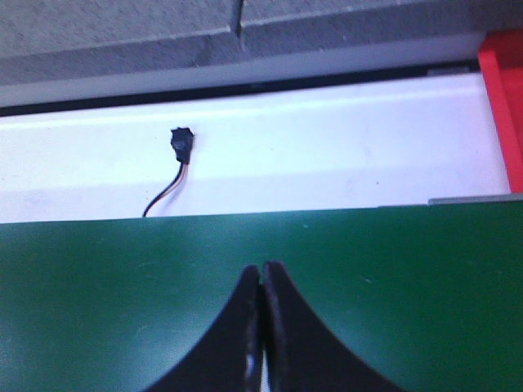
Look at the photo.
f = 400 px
Tell me if the small black connector at (182, 139) is wider than 10 mm.
yep
What distance is the small black connector at (182, 139) from the camera at? Give it in millimeters. Roughly is fine.
421
